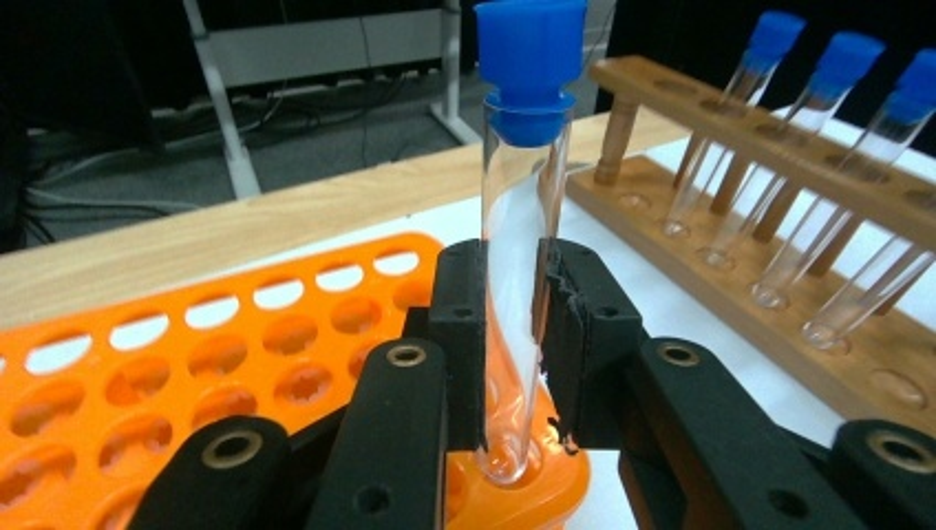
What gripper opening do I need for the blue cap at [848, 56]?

It's about 1.5 cm across.

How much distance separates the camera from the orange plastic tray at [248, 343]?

Depth: 15.5 cm.

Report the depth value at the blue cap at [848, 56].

That's 16.9 cm.

